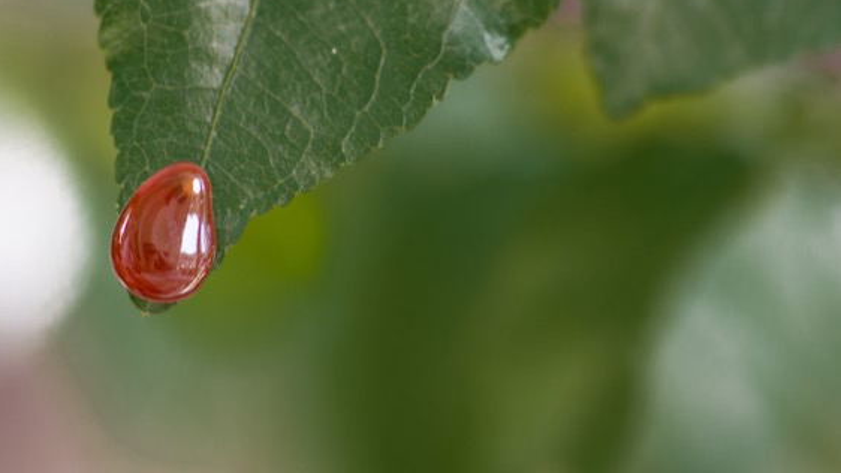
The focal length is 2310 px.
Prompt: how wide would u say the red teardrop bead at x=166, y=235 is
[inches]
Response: 0.3in.

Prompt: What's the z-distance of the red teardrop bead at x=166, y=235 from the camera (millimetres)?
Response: 177mm.

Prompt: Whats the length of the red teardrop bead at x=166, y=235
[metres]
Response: 0.011m.

